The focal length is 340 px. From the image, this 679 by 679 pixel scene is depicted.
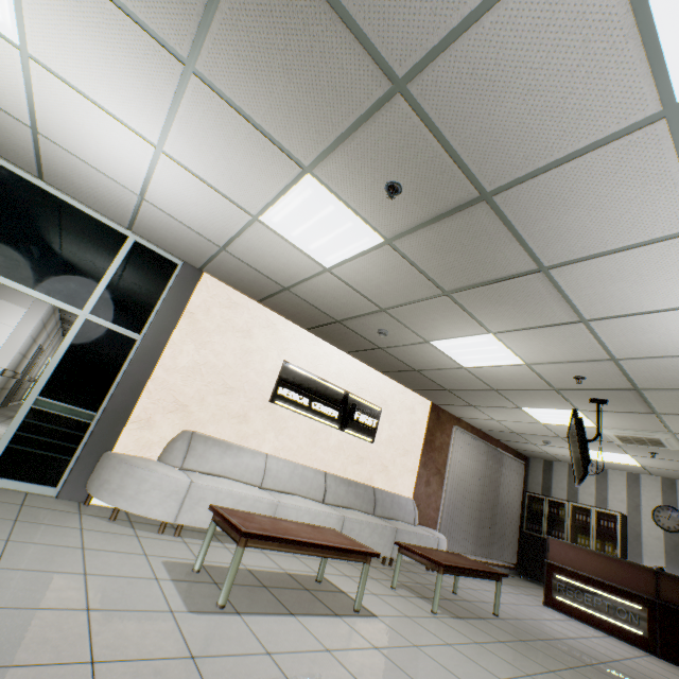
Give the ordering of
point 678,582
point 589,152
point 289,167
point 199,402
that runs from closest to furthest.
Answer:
1. point 589,152
2. point 289,167
3. point 199,402
4. point 678,582

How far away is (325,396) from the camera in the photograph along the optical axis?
622cm

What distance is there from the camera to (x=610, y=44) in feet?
5.21

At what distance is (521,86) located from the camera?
6.04ft

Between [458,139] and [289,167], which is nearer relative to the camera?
[458,139]

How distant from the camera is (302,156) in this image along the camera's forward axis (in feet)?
8.78

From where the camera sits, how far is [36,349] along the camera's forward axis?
10922 mm

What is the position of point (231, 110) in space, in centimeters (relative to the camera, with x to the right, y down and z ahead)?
(-79, -167, 249)

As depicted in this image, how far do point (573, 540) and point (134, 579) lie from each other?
10.6 m

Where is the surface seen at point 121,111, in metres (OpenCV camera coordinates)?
(-1.79, -1.87, 2.79)

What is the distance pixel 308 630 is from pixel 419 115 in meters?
3.75

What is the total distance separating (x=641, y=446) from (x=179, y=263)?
8862 mm

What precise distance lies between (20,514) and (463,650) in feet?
13.9

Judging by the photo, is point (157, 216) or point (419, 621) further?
point (157, 216)

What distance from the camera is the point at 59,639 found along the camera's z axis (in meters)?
1.71

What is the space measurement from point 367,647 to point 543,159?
146 inches

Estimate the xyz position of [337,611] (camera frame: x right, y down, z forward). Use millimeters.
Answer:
(-15, 2511, 3133)

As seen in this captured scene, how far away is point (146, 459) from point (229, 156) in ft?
11.4

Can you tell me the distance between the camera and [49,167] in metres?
3.79

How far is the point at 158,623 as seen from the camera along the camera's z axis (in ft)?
6.89

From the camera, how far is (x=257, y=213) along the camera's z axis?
3516 mm

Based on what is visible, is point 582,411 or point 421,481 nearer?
point 582,411

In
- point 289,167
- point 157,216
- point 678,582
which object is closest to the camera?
point 289,167
